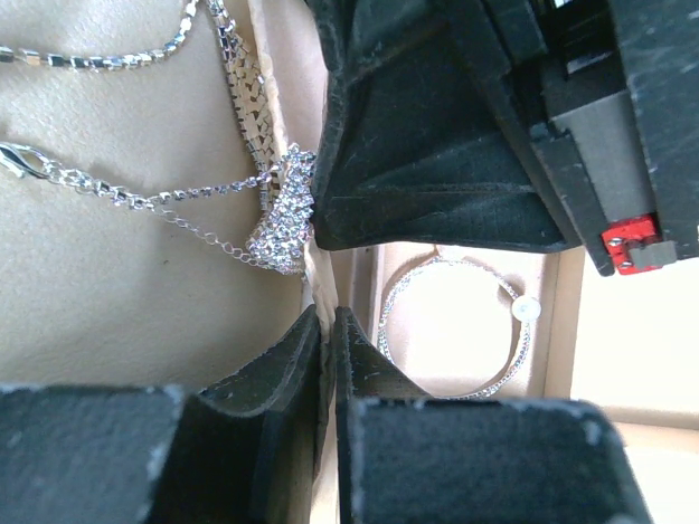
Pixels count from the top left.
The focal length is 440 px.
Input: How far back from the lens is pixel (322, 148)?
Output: Estimated at 9.5 centimeters.
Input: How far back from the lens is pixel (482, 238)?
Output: Estimated at 10.7 centimeters.
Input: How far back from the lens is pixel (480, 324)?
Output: Estimated at 20.3 centimeters.
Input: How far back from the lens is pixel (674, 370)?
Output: Estimated at 19.2 centimeters.
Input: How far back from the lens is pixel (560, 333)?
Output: Estimated at 19.0 centimeters.
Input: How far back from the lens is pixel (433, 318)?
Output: Estimated at 20.5 centimeters.
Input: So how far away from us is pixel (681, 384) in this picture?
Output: The camera is 19.1 centimeters from pixel (681, 384).
